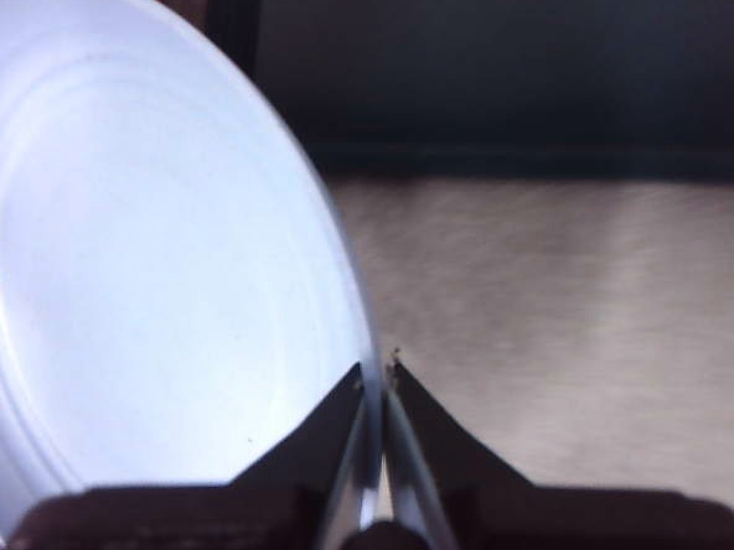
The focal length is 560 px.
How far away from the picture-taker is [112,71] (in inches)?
6.09

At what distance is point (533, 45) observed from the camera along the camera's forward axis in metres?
0.217

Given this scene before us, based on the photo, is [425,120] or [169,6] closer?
[425,120]

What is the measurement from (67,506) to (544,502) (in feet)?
0.156

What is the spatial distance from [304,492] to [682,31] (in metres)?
0.206

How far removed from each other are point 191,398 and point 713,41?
0.691 feet

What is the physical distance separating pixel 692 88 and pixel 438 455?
17.2cm

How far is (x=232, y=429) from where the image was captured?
17.1 cm

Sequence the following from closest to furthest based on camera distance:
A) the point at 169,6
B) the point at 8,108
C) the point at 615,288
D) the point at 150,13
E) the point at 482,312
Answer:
1. the point at 150,13
2. the point at 8,108
3. the point at 615,288
4. the point at 482,312
5. the point at 169,6

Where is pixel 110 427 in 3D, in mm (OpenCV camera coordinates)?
(-88, 53, 196)

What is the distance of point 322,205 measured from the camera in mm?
111

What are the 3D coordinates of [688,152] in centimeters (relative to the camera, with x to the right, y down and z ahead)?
(11.1, -4.2, 19.2)

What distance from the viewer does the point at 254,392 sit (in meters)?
0.165

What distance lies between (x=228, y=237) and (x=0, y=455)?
13.2 cm

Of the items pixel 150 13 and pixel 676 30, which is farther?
pixel 676 30

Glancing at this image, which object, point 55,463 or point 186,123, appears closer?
point 186,123

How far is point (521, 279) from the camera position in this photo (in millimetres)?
220

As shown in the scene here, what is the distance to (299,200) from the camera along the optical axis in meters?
0.140

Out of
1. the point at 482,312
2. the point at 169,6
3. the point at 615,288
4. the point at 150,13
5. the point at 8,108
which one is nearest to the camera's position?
the point at 150,13

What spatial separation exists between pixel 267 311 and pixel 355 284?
0.172 feet

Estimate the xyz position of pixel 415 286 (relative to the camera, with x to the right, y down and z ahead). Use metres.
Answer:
(0.021, 0.005, 0.241)

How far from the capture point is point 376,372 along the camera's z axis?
0.115 meters

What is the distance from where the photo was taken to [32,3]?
0.147 m
